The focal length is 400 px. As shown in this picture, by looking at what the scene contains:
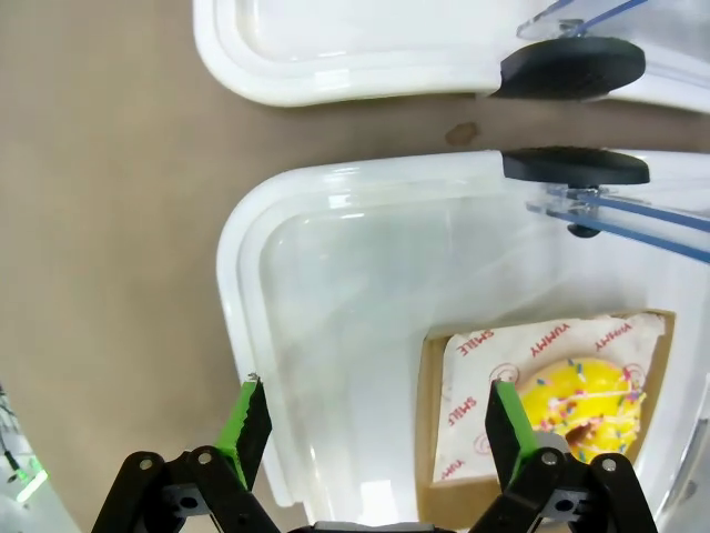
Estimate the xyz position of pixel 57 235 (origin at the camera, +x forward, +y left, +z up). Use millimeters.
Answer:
(194, 180, 24)

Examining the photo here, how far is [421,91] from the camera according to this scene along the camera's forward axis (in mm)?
152

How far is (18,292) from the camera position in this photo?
205mm

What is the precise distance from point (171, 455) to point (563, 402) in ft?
0.795

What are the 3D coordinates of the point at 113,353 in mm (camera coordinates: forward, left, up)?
(214, 149, -48)

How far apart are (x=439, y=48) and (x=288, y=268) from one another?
0.120 m

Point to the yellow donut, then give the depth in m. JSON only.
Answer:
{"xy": [578, 402], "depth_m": 0.173}

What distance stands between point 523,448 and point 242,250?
132mm

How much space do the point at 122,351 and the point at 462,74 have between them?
23.5cm

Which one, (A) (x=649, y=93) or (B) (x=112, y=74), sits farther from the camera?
(B) (x=112, y=74)

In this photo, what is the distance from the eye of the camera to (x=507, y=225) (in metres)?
0.180

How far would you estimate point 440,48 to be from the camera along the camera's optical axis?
0.151 metres

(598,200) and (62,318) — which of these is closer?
(598,200)

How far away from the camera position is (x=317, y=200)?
0.538 feet

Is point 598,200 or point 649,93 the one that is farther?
point 649,93

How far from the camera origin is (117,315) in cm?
20.7

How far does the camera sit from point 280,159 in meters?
0.183

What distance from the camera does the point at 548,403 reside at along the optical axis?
17.7 cm
